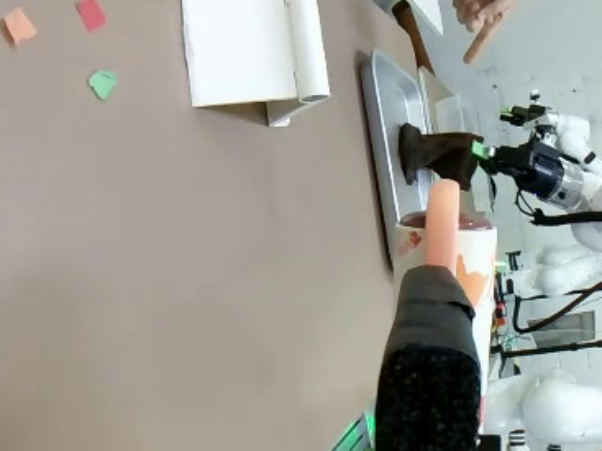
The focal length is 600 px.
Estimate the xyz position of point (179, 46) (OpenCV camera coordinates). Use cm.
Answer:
(-9.7, -14.1, 45.1)

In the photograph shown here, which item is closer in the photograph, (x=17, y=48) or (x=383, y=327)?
(x=17, y=48)

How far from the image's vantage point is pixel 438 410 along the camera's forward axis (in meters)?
0.10

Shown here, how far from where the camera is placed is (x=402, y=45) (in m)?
1.16

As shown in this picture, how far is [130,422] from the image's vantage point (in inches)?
13.38

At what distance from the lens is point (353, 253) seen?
0.73 m

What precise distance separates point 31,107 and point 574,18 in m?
4.04

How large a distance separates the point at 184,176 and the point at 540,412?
0.82 m

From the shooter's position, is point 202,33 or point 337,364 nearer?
point 202,33

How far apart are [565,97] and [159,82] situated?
379.2 centimetres

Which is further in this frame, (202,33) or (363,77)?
(363,77)

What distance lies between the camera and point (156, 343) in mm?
378

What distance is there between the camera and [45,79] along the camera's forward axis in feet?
1.05

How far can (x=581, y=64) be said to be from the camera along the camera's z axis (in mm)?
3580

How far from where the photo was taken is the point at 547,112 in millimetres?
2124

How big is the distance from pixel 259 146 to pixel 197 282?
0.17 m

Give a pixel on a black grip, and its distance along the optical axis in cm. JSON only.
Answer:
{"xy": [428, 379], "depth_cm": 9.8}

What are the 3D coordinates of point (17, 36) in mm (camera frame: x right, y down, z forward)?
(-161, -108, 300)
